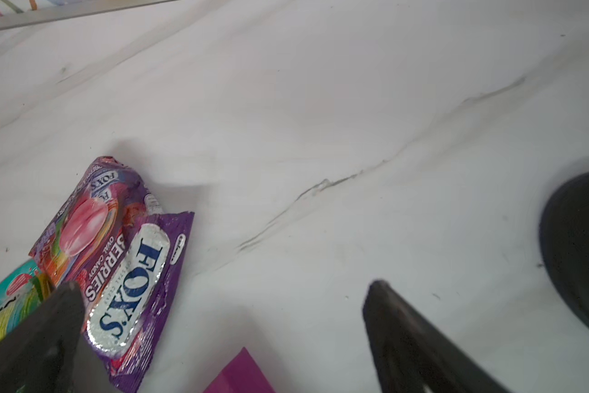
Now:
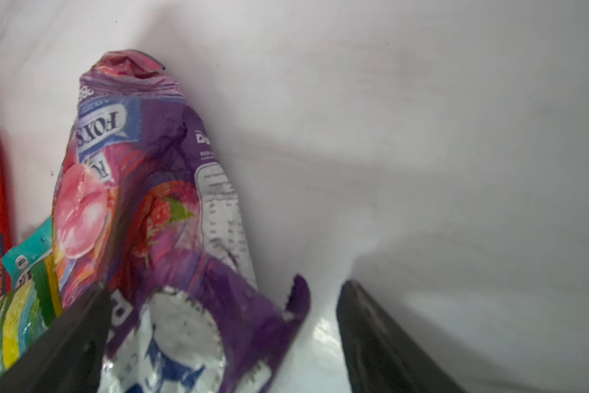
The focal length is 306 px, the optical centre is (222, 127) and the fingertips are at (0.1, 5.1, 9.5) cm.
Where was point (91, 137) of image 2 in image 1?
[101, 183]
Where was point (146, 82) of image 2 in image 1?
[121, 166]
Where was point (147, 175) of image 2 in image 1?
[126, 198]
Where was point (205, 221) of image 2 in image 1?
[152, 212]
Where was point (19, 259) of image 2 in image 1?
out of view
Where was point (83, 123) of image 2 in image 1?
[96, 179]
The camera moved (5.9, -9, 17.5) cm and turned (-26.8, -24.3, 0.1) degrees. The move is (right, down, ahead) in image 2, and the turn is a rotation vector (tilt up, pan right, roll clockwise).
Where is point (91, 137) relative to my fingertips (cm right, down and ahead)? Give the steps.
Match in image 1: (101, 183)
Lens distortion: small
Corrected for the turn = (101, 183) rotated by (26.8, 24.3, -0.1) degrees = (238, 36)
Shift in x = 238 − 91 = 147 px
Pixels from centre = 238 − 222 = 16 px
Depth = (focal length × move right − pixels from centre × move ahead) / shift = (306 × 5.9 − 16 × 17.5) / 147 = (1805.4 − 280) / 147 = 1525.4 / 147 = 10.4 cm
Right of the camera = (x − centre x) × depth / focal length = (91 − 222) × 10.4 / 306 = -4.5 cm
Down from the camera = (y − centre y) × depth / focal length = (137 − 127) × 10.4 / 306 = 0.3 cm
From the fingertips = (right, down, depth) − fingertips = (-4.5, 0.3, 10.4) − (0.1, 5.1, 9.5) = (-4.6, -4.8, 0.9) cm
Would closing now pinch that exact spot? no
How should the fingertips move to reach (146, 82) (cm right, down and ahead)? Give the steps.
Match in image 1: (121, 166)
Lens distortion: small
Corrected for the turn = (121, 166) rotated by (26.8, 24.3, -0.1) degrees = (255, 18)
Shift in x = 255 − 146 = 109 px
Pixels from centre = 255 − 222 = 33 px
Depth = (focal length × move right − pixels from centre × move ahead) / shift = (306 × 5.9 − 33 × 17.5) / 109 = (1805.4 − 577.5) / 109 = 1227.9 / 109 = 11.3 cm
Right of the camera ≈ -2.8 cm
Down from the camera ≈ -1.5 cm
From the fingertips = (right, down, depth) − fingertips = (-2.8, -1.5, 11.3) − (0.1, 5.1, 9.5) = (-2.9, -6.6, 1.8) cm
Would closing now pinch that exact spot? no
